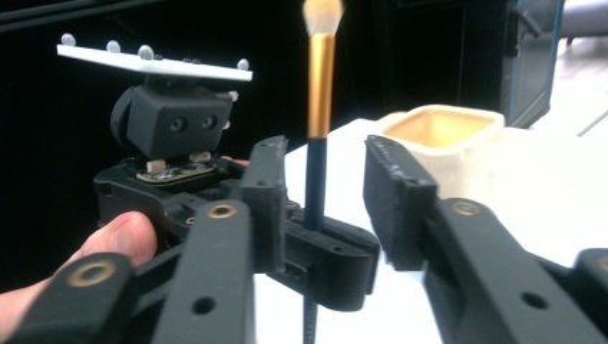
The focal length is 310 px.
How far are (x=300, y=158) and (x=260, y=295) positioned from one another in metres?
0.280

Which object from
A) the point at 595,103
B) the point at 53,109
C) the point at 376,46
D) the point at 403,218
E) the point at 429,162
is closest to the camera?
the point at 403,218

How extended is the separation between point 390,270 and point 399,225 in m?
0.223

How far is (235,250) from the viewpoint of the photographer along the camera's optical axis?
0.202 feet

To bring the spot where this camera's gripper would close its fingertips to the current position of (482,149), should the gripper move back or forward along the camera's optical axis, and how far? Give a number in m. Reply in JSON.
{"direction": "forward", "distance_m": 0.117}

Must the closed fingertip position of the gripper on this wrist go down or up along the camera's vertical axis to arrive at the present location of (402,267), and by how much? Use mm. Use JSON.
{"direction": "down", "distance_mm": 18}

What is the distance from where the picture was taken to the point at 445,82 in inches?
52.13

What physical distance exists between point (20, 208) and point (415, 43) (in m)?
1.423

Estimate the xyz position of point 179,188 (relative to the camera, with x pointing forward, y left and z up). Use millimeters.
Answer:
(152, 60, -8)

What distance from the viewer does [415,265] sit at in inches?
3.12

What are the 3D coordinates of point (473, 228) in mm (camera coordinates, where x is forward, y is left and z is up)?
(66, -36, -12)

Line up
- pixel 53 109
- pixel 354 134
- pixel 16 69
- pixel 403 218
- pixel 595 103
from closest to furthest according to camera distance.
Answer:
pixel 403 218 → pixel 354 134 → pixel 16 69 → pixel 53 109 → pixel 595 103

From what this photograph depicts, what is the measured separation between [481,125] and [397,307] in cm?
16.6

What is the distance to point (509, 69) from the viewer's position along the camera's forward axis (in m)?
1.368

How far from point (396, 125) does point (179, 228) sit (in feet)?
0.740

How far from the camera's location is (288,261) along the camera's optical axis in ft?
0.376

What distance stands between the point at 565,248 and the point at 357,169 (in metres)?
0.250

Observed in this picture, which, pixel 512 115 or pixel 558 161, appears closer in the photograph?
pixel 558 161

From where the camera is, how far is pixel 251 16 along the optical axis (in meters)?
0.992

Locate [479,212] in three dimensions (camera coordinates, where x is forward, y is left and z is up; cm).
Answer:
(7.2, -4.1, -1.0)

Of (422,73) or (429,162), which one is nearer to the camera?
(429,162)

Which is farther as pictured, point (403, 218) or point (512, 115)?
point (512, 115)

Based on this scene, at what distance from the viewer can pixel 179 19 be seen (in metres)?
0.907

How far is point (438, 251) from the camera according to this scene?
0.071 meters

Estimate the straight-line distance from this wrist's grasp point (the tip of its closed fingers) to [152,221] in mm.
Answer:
76

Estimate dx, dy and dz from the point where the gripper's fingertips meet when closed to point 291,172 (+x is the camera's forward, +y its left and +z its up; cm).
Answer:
(37.7, 2.7, 0.5)

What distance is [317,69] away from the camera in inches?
3.59
